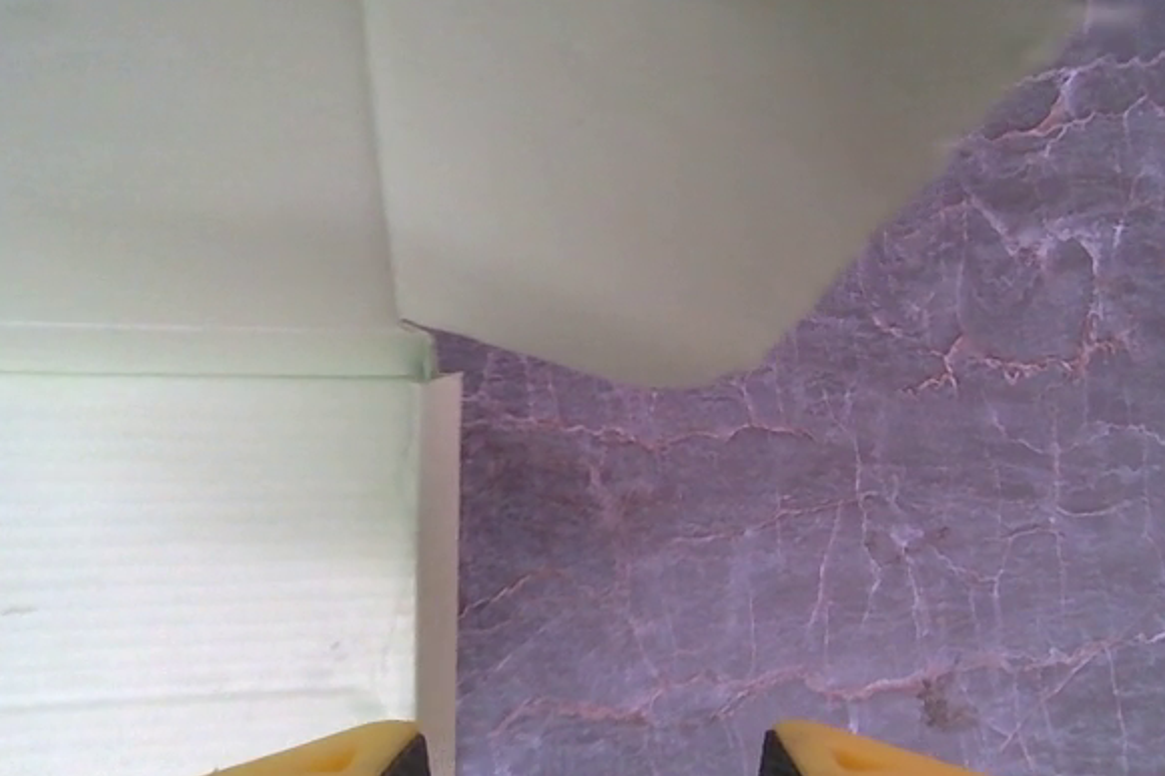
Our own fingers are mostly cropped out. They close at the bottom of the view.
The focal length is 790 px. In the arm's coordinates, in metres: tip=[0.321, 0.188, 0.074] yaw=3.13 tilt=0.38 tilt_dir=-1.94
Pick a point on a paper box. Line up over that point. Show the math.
Paper box: pixel (163, 548)
Spot straight below the gripper: (552, 616)
Offset right in the image ≈ -0.068 m
Offset up in the image ≈ 0.015 m
Image right, in the arm's axes = (cos(yaw), sin(yaw)) = (cos(3.13), sin(3.13)) = (-1.000, 0.012)
Image up, in the arm's axes = (-sin(yaw), cos(yaw)) = (-0.012, -1.000)
Move = offset right · image right + offset up · image up = -0.068 · (-1.000, 0.012) + 0.015 · (-0.012, -1.000) = (0.068, -0.016) m
Goal = tip + move = (0.321, 0.188) + (0.068, -0.016) = (0.389, 0.172) m
Distance to move = √(0.068² + (-0.016)²) = 0.070 m
Already lined up (within 0.02 m)? 0.070 ≥ 0.02, so no
